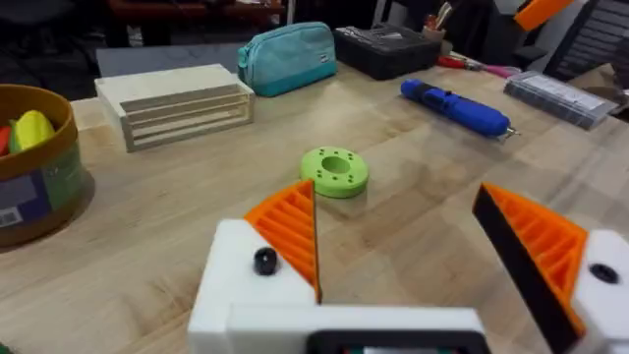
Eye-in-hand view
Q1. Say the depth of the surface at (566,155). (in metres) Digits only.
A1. 0.62

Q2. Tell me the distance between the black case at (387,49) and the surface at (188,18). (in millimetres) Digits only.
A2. 965

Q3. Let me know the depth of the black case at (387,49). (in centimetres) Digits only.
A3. 74

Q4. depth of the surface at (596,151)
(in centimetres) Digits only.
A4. 65

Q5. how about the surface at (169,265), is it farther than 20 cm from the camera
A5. yes

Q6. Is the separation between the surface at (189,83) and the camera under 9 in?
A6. no

